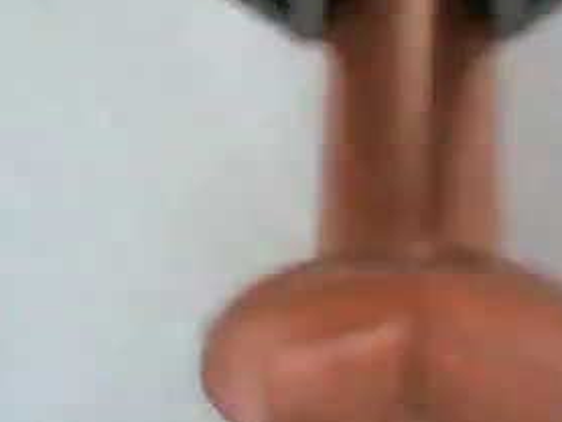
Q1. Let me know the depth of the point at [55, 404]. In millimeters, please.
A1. It's about 162 mm away.

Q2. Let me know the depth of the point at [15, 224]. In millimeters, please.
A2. It's about 145 mm away.

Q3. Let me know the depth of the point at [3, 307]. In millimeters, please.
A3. It's about 152 mm away.

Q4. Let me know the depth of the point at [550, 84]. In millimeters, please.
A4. It's about 142 mm away.

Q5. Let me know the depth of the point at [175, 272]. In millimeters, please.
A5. It's about 151 mm away.

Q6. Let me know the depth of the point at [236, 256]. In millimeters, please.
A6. It's about 151 mm away.

